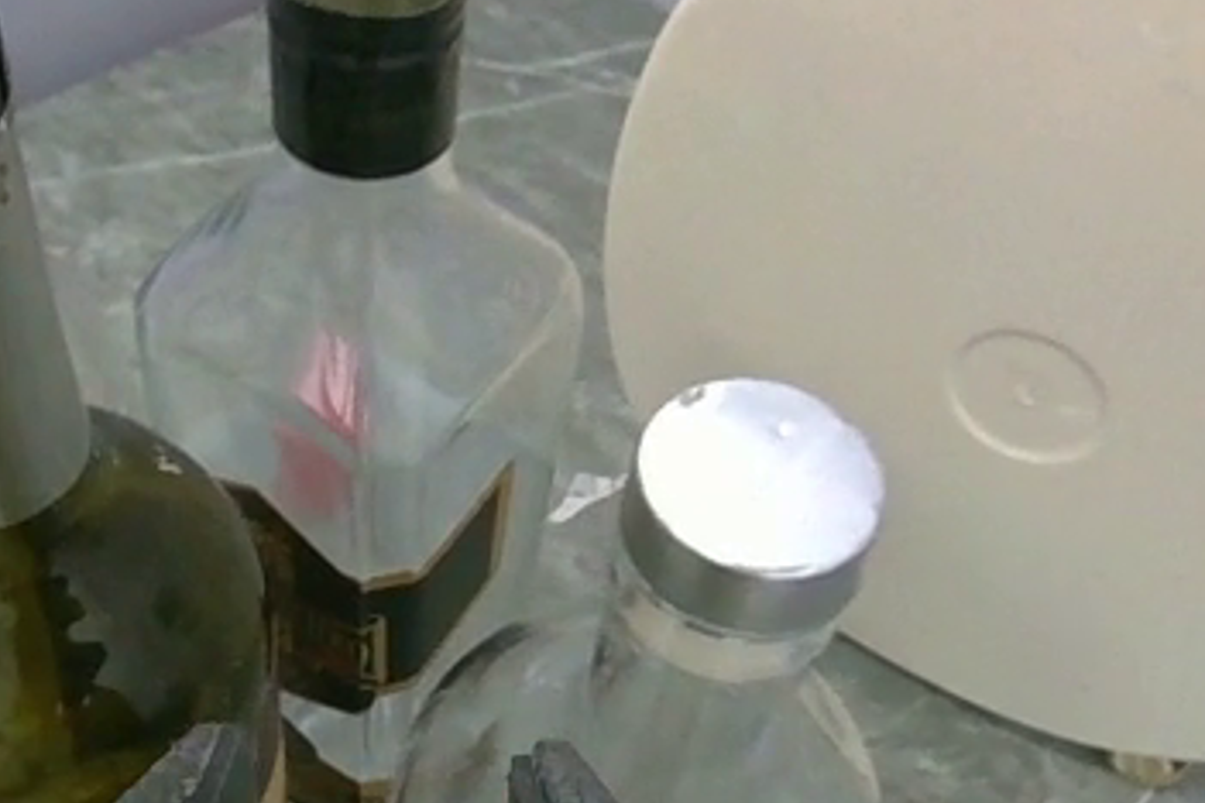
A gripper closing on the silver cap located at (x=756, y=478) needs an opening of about 3.1 cm.
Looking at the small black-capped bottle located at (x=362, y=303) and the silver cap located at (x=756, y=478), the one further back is the small black-capped bottle.
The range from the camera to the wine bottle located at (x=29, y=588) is 20.2 cm.
